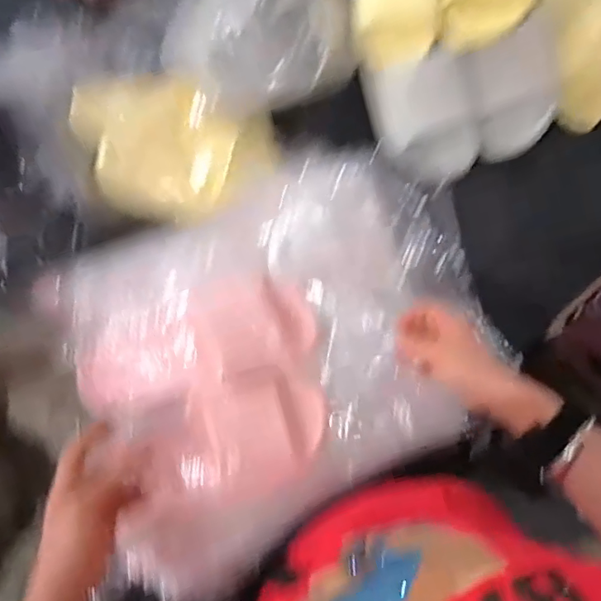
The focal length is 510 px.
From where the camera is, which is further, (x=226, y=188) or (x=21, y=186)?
(x=226, y=188)

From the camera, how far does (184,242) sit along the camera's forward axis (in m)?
0.576

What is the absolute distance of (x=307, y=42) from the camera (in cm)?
65.4

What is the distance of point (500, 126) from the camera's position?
2.271 feet

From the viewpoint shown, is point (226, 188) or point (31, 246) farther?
point (226, 188)

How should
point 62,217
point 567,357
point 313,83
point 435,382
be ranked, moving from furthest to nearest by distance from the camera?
point 567,357 → point 313,83 → point 62,217 → point 435,382

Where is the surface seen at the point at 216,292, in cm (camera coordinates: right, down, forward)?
(-8.4, -0.7, 51.0)

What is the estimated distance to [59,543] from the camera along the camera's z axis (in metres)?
0.387

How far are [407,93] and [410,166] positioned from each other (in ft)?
0.297

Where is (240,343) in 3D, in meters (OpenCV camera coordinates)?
(-0.059, 0.043, 0.501)

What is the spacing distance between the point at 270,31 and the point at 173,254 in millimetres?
297

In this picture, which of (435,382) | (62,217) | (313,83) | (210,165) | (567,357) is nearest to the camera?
(435,382)

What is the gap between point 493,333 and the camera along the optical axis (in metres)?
0.561

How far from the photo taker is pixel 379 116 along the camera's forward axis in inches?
27.92

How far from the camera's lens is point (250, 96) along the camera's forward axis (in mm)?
639

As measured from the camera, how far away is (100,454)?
0.453 m

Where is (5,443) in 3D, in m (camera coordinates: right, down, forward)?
(-0.314, 0.153, 0.529)

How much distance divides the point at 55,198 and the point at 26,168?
0.127ft

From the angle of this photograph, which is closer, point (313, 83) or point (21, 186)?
point (21, 186)

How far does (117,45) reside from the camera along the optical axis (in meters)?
0.585

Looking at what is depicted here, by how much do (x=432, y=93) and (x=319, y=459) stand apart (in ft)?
1.590

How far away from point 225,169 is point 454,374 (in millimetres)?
343

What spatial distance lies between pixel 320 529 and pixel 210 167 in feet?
1.355
